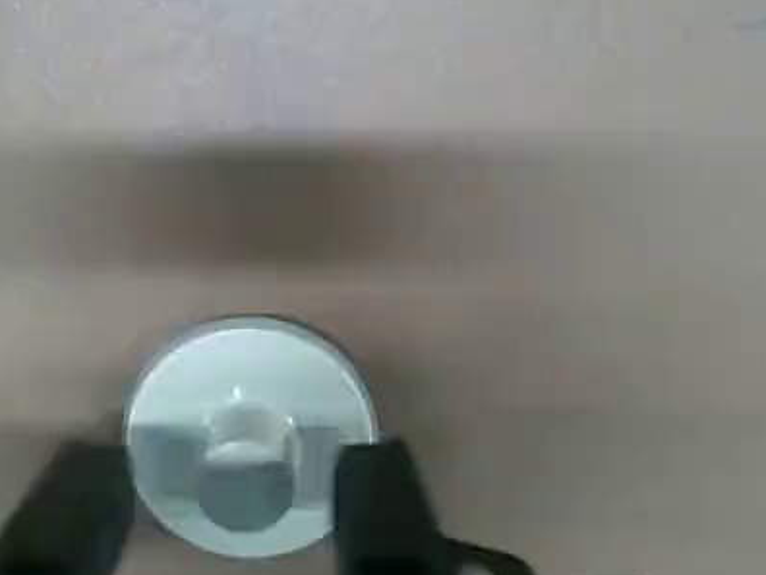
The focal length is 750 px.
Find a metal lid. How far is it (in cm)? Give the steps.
Pixel: (248, 436)
Edge pixels: (187, 540), (302, 327)
Apparent span = sqrt((302 - 187)**2 + (540 - 327)**2) = 242 px
Physical span ~ 5.9 cm
Depth = focal length * physical span / apparent span = 750 * 5.9 / 242 = 18.3 cm
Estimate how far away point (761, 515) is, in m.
0.190
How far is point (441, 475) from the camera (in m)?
0.189
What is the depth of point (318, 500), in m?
0.178
